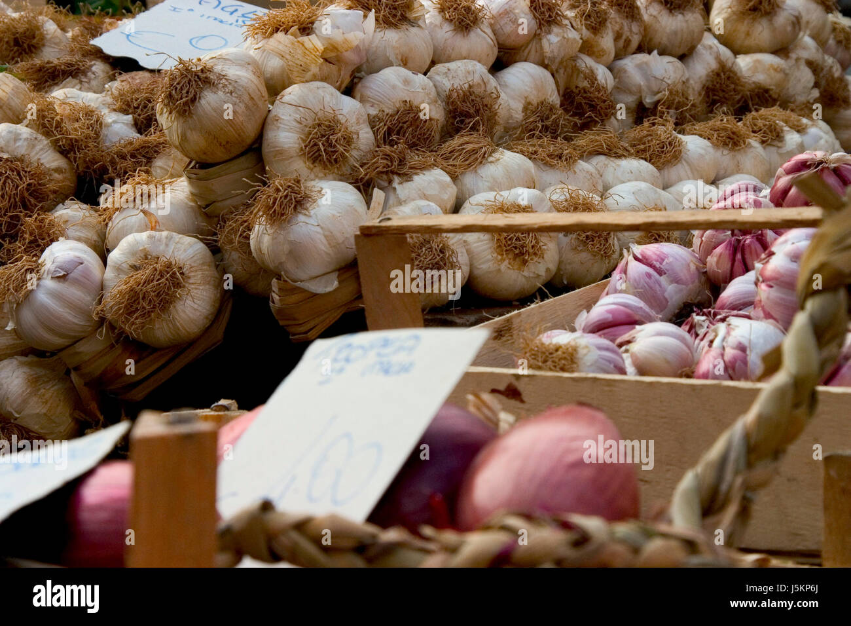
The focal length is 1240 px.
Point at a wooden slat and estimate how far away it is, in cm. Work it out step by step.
Location: (598, 220)
Edges: (360, 231), (819, 217)
Span in the image = √((819 - 360)² + (231 - 217)²) = 459 px
Actual span ≈ 30.6 cm
Distance = focal length · actual span / span in the image = 1240 · 30.6 / 459 = 82.7 cm
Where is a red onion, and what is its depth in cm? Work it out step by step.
Location: (550, 471)
Edges: (461, 484), (628, 464)
Span in the image = √((628 - 461)² + (484 - 464)²) = 168 px
Actual span ≈ 7.7 cm
Distance = focal length · actual span / span in the image = 1240 · 7.7 / 168 = 56.8 cm
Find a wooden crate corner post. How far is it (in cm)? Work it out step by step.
Location: (173, 492)
Edges: (171, 566), (175, 411)
Span in the image = √((175 - 171)² + (566 - 411)²) = 155 px
Actual span ≈ 6.0 cm
Distance = focal length · actual span / span in the image = 1240 · 6.0 / 155 = 48.0 cm
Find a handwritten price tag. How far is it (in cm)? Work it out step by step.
Location: (345, 421)
Edges: (220, 513), (486, 331)
Span in the image = √((486 - 220)² + (513 - 331)²) = 322 px
Actual span ≈ 15.4 cm
Distance = focal length · actual span / span in the image = 1240 · 15.4 / 322 = 59.3 cm
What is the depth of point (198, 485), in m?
0.48
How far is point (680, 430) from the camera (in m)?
0.89
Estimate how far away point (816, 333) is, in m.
0.52
